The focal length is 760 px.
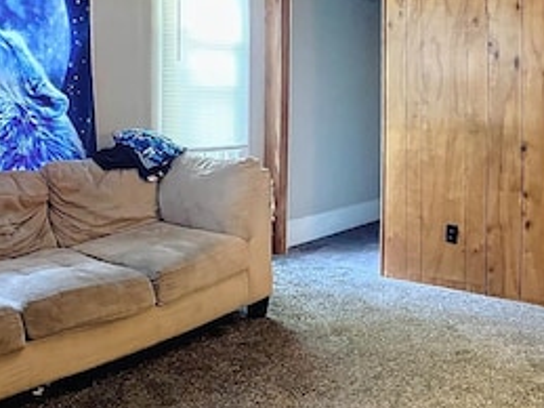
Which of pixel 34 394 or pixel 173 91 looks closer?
pixel 34 394

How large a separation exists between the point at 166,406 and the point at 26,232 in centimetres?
109

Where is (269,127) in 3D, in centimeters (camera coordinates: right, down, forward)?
(-2, -57, 563)

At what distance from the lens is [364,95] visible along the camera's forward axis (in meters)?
6.84

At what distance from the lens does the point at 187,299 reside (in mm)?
3655

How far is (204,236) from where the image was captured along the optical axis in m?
3.90

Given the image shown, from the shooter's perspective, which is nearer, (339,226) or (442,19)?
(442,19)

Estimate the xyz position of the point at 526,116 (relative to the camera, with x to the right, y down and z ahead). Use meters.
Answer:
(1.48, -0.52, 4.59)

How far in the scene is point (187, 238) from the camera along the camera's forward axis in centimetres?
384

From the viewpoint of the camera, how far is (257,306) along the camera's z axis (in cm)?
423

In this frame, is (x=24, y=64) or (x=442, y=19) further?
(x=442, y=19)

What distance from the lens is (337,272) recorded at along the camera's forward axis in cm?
528

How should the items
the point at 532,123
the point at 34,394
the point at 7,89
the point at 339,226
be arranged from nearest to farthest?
the point at 34,394 → the point at 7,89 → the point at 532,123 → the point at 339,226

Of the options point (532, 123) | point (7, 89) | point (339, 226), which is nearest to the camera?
point (7, 89)

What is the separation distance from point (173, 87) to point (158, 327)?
6.03 ft

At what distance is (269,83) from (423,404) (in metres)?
2.99

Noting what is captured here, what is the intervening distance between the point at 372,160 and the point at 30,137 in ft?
12.7

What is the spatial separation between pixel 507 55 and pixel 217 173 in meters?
1.91

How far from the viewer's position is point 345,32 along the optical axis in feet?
21.4

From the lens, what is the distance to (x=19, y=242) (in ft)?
11.5

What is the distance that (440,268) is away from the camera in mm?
5016

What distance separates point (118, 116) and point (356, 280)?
73.0 inches

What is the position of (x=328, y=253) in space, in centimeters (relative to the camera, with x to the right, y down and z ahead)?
(41, 35, 585)
